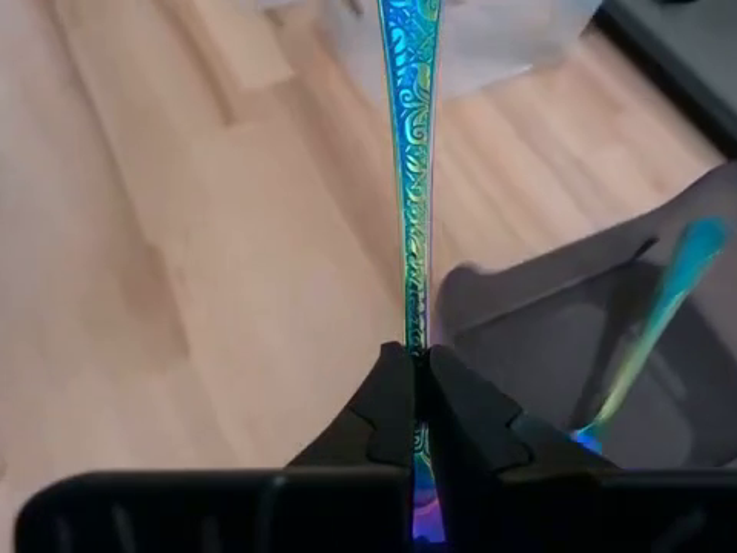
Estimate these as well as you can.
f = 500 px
Query: Next, the distance between the spot at column 510, row 172 and the spot at column 619, row 43. (in mm) Tell me briefly.
Result: About 178 mm, straight-line.
Query: Would you say the spot at column 510, row 172 sits under 600 mm away from the camera?
Result: yes
Query: Which is more close to camera, the spot at column 369, row 437 or the spot at column 263, row 323? Tell me briefly.
Result: The nearer one is the spot at column 369, row 437.
Query: How far into the scene is the spot at column 619, row 43, counting from the camera? (in mm) Tell me briefly.
Result: About 406 mm from the camera.
Query: Between the spot at column 194, row 329 and the spot at column 504, row 476, which is at greater depth? Tell me briefly.
Result: The farther one is the spot at column 194, row 329.
Query: What's the spatial distance between the spot at column 277, row 426 and the spot at column 504, row 476? (in mm) Tell me briefly.
Result: roughly 209 mm
Query: How far is the spot at column 277, row 426 from where the picture was taken? (in mm) Tell me briefly.
Result: Depth: 253 mm.
